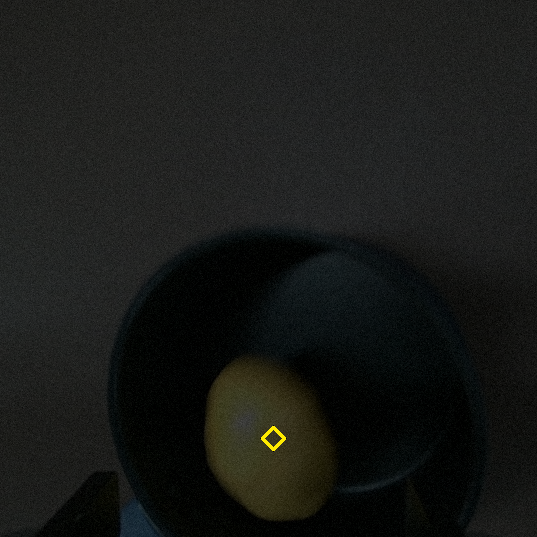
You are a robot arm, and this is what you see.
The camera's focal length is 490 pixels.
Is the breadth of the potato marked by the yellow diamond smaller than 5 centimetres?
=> no
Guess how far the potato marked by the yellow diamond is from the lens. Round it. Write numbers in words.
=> twenty-four centimetres
